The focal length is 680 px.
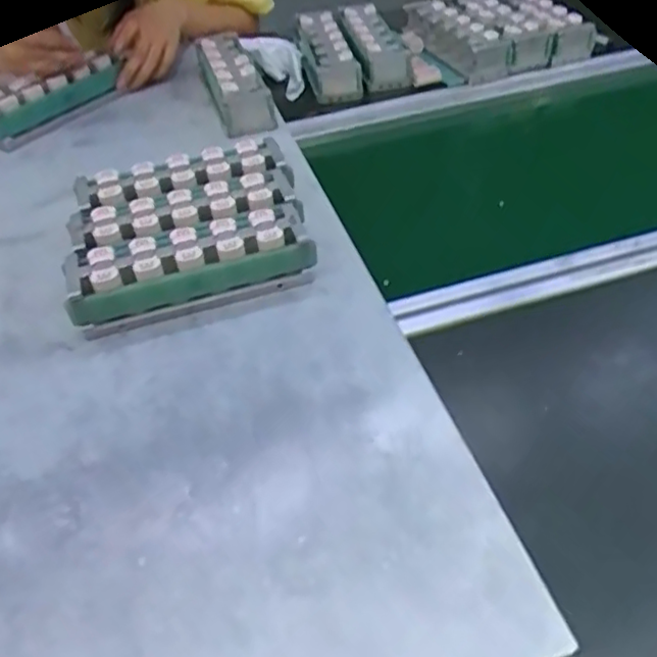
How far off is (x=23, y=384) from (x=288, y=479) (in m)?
0.217

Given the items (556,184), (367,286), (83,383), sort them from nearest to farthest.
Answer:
1. (83,383)
2. (367,286)
3. (556,184)

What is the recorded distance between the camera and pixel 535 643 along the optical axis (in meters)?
0.354

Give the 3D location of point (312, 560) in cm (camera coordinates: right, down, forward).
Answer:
(-0.9, 13.6, 40.2)

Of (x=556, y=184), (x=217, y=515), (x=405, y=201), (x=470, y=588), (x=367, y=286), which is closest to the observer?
(x=470, y=588)

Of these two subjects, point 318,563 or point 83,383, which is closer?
point 318,563

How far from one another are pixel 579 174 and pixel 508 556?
0.796m

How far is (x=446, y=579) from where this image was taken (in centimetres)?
38.5

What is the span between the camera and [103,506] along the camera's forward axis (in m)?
0.439

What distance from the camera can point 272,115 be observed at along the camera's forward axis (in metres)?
0.798

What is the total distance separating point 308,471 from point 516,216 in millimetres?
707

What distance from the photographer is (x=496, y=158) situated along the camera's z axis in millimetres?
967

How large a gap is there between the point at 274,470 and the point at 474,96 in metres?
0.658

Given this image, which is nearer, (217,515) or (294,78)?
(217,515)

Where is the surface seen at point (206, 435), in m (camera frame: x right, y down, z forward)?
(-0.084, 0.074, 0.474)

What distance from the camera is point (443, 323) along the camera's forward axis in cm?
57.1

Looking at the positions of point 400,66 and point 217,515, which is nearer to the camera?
point 217,515

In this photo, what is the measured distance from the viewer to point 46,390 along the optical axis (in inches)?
19.64

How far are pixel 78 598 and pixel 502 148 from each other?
810 mm

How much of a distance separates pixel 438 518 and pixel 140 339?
0.914 feet

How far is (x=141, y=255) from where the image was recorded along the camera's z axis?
561mm

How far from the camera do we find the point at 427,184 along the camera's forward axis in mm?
923

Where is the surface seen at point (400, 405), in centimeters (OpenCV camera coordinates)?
(5.1, 5.5, 48.7)
